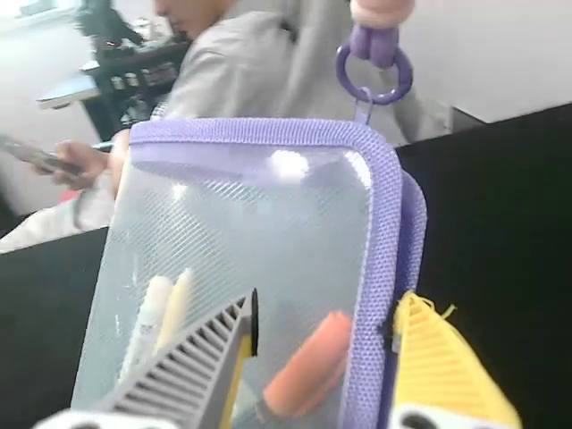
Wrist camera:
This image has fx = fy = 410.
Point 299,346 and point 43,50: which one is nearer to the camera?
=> point 299,346
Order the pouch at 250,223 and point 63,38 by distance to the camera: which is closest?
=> the pouch at 250,223
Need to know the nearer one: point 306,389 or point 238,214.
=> point 306,389
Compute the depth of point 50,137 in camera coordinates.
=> 224.8 cm
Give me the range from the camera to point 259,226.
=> 15.6 cm
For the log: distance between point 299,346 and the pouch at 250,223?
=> 4.9 cm
